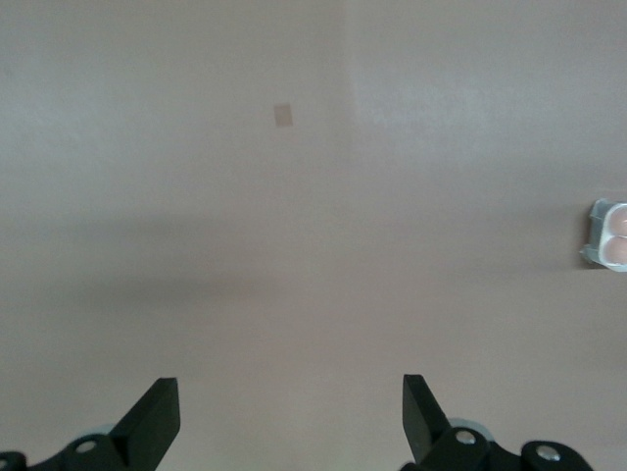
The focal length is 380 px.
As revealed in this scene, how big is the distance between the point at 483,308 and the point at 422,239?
15.7 centimetres

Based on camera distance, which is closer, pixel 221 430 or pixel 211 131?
pixel 211 131

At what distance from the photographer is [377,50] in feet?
1.698

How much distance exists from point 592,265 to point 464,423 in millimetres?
337

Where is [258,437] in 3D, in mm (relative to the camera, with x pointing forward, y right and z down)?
(635, -98, 332)

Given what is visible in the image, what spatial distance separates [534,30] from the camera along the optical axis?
0.524m

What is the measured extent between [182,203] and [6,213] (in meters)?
0.247

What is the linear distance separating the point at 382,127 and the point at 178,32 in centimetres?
30.1

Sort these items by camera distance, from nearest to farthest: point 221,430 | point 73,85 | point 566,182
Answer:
1. point 73,85
2. point 566,182
3. point 221,430

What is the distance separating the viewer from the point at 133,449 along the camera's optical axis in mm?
117

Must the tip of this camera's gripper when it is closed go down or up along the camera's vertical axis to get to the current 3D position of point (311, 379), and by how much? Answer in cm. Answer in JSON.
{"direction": "down", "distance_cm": 16.5}

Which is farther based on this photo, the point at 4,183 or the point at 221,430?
the point at 221,430

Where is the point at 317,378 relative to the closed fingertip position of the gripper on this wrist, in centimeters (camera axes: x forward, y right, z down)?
(45.5, 1.3, 16.4)

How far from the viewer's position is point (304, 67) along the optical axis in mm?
517

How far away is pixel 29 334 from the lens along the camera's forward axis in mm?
573

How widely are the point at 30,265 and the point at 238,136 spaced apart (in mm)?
359

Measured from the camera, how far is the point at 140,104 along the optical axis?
514mm

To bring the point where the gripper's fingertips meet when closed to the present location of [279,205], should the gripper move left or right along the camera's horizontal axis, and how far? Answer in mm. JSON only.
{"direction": "left", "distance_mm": 43}

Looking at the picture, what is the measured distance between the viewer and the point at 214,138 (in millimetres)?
530

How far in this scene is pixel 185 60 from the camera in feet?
1.658

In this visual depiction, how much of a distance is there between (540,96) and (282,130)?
37.5cm

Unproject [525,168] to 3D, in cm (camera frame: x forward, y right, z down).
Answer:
(56.6, 31.3, -10.7)

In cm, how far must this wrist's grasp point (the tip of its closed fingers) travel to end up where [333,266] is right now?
41.8

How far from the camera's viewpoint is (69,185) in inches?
20.87

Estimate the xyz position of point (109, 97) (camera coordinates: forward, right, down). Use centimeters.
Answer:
(50.9, -28.0, -19.2)

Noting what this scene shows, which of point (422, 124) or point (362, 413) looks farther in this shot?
point (362, 413)

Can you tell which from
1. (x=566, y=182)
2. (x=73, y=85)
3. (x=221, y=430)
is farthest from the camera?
(x=221, y=430)
